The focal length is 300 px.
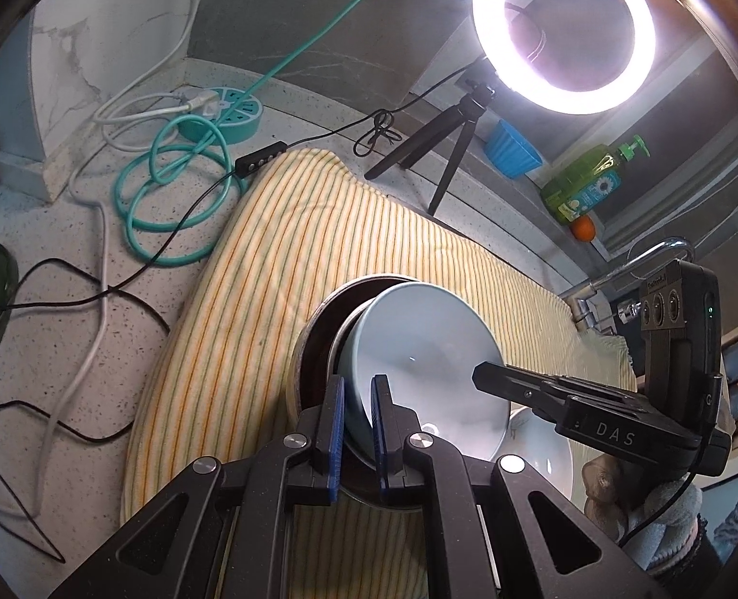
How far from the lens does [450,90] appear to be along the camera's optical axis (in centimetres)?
42.9

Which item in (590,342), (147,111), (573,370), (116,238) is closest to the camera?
(116,238)

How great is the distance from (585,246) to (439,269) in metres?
0.564

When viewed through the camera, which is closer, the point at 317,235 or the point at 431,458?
the point at 431,458

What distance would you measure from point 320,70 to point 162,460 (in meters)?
0.480

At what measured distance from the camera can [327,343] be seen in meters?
0.144

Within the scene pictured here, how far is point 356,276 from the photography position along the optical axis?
26.2cm

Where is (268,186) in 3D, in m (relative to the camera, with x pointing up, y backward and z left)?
(0.107, -0.250, 0.093)

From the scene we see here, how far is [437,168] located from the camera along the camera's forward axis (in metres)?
0.449

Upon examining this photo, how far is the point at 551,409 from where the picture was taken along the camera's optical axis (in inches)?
4.54

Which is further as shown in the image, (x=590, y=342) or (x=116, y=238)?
(x=590, y=342)

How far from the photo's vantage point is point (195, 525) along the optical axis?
1.63 inches

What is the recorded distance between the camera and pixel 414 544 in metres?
0.178

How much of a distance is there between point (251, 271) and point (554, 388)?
21.5cm

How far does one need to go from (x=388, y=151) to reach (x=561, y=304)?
1.345ft

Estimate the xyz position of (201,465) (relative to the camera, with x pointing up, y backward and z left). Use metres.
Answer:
(-0.045, -0.061, 0.045)

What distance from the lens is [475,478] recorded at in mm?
67

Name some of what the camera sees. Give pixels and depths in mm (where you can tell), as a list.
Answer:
- light blue bowl (426,352): 187 mm
- ring light tripod (457,159)
- faucet (630,263)
- yellow striped cloth (316,237): 259 mm
- steel bowl (338,333): 141 mm
